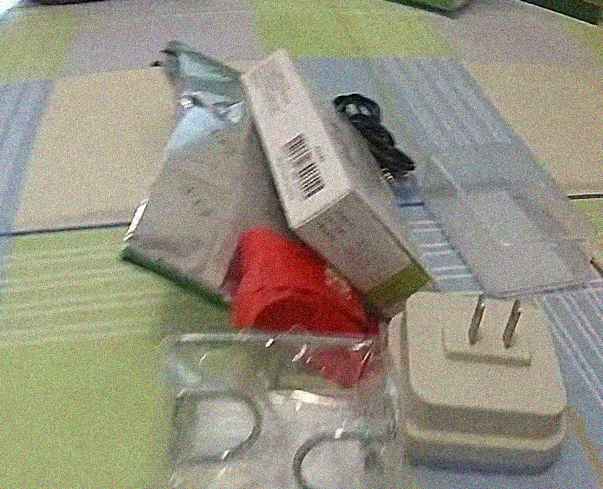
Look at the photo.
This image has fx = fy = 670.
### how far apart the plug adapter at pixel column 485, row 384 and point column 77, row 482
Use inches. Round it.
5 inches

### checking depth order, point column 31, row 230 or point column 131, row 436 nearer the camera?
Point column 131, row 436

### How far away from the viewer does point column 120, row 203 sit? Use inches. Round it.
13 inches

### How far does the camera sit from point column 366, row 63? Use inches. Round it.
19 inches

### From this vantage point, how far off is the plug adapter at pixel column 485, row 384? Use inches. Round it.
8 inches

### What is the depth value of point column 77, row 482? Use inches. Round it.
8 inches

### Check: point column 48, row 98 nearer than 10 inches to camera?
No

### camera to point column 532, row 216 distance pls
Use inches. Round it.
13 inches

